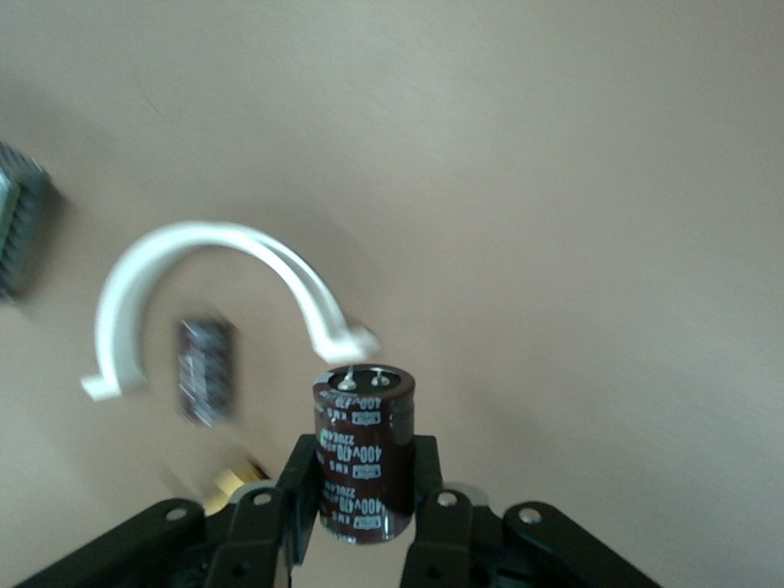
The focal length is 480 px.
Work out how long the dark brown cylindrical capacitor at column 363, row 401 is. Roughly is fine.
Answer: Looks like 5 cm.
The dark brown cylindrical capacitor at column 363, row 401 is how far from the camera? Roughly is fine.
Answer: 13 cm.
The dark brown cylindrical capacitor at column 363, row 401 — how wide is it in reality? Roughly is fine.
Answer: Somewhere near 3 cm.
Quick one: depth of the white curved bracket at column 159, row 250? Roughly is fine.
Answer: Close to 29 cm.
